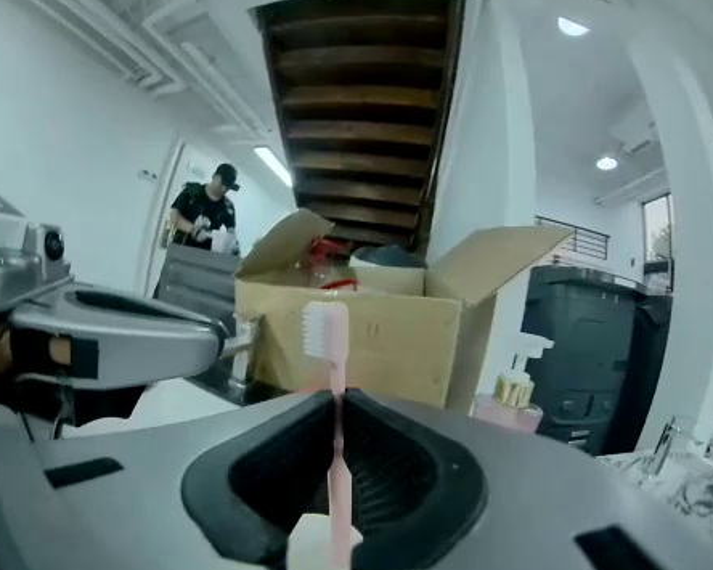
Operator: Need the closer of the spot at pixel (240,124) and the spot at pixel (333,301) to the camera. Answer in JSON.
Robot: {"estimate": "spot at pixel (333,301)"}
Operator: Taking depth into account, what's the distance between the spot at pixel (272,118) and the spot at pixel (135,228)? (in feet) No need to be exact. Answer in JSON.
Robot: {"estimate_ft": 6}
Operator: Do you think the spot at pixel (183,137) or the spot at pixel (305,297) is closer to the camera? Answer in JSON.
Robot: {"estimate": "spot at pixel (305,297)"}
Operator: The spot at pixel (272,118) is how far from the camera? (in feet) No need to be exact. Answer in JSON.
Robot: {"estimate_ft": 7}
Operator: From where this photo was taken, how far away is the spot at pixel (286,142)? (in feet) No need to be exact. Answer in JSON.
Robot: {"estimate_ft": 6}
